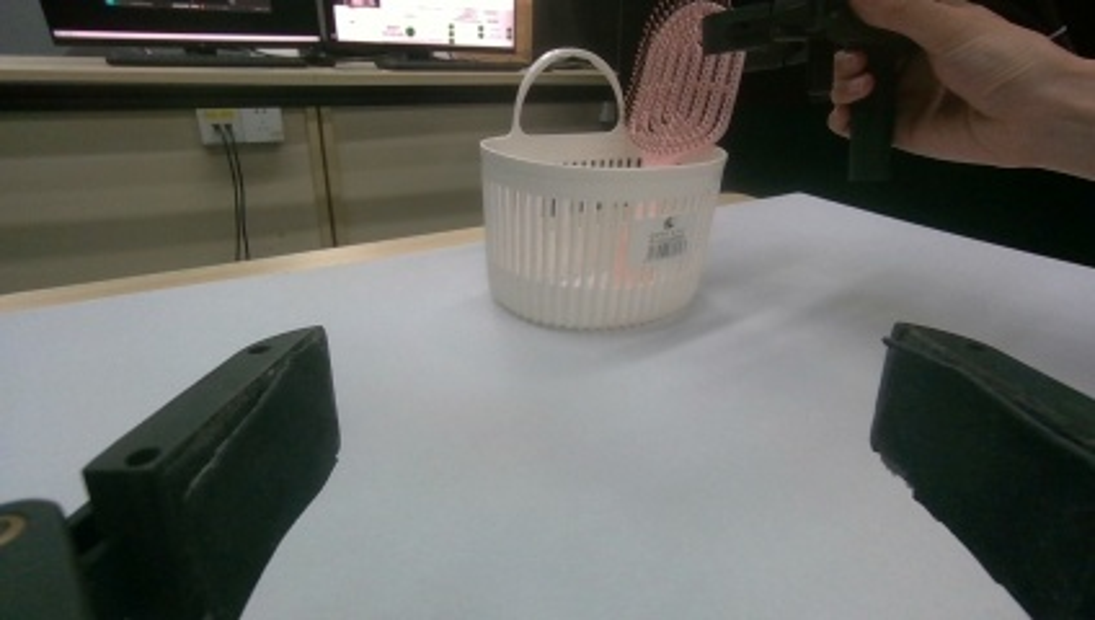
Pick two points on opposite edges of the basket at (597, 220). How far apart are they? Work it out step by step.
True size ≈ 14.0 cm
Opposite edges: (483, 171), (711, 217)
Size in the image = sqrt((711 - 483)^2 + (217 - 171)^2) = 233 px
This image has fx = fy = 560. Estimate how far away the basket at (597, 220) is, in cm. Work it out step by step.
Distance from the camera = focal length * true size / size in the image = 560 * 14.0 / 233 = 33.6 cm
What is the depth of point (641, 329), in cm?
34.8
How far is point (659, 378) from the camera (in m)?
0.300
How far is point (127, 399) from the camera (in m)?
0.263
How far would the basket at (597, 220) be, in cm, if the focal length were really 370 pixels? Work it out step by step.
Distance from the camera = focal length * true size / size in the image = 370 * 14.0 / 233 = 22.2 cm
